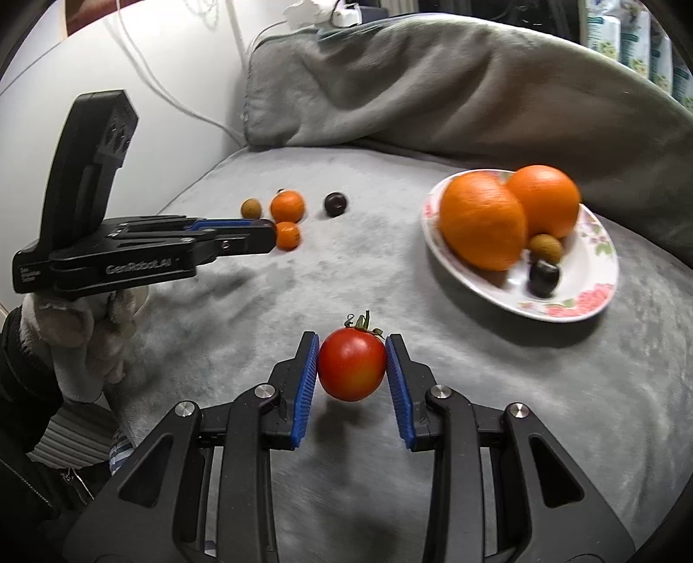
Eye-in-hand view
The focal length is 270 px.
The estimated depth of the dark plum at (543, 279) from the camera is 0.151 m.
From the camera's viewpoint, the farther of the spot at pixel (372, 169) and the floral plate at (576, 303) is the spot at pixel (372, 169).
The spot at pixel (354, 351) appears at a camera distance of 0.104 m.
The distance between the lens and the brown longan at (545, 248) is 0.162 m.
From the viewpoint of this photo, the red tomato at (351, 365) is 0.102 m away.
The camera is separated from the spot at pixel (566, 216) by 0.157 m.
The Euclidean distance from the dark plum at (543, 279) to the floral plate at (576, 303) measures 0.031 m.
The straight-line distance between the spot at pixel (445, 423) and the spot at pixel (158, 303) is 0.262 m.
